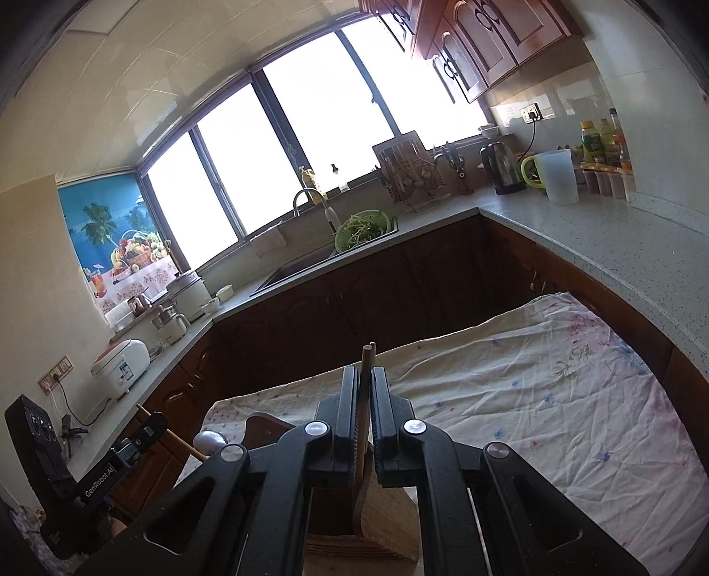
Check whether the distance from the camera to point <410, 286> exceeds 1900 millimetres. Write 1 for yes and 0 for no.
0

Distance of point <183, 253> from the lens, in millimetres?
1995 millimetres

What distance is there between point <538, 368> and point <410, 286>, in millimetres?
865 millimetres

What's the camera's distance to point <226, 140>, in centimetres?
160 centimetres

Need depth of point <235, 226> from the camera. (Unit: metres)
1.86 metres

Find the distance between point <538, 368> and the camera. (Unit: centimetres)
30 centimetres

